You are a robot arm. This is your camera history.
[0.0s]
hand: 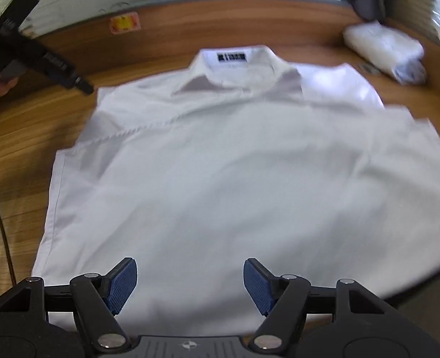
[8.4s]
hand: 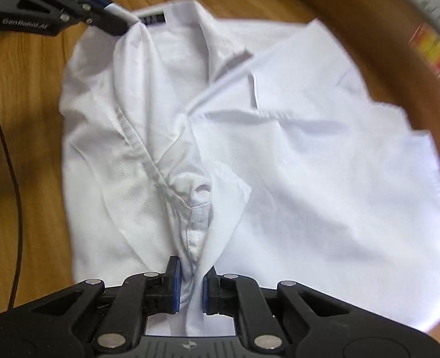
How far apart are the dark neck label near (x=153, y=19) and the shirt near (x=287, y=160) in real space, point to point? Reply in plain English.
Taking depth into account, the dark neck label near (x=153, y=19) and the shirt near (x=287, y=160) are 252 millimeters apart.
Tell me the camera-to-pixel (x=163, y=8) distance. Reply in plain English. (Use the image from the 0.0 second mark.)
The depth of pixel (x=163, y=8) is 464 millimeters.
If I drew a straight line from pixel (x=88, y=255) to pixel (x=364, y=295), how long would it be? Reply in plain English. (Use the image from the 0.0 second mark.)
In the real scene, pixel (x=88, y=255) and pixel (x=364, y=295) are separated by 233 millimeters, point to point.
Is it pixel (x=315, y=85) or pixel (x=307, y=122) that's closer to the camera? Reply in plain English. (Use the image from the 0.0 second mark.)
Pixel (x=315, y=85) and pixel (x=307, y=122) differ in depth, and the closer of them is pixel (x=307, y=122).
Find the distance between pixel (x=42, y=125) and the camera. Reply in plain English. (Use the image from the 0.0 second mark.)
Pixel (x=42, y=125) appears at a camera distance of 420 millimeters.
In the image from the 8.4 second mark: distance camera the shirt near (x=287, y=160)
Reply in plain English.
Looking through the camera, the shirt near (x=287, y=160) is about 227 millimeters away.
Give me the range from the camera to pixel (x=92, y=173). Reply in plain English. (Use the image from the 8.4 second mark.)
Relative to the camera, pixel (x=92, y=173) sits at a depth of 190 millimeters.
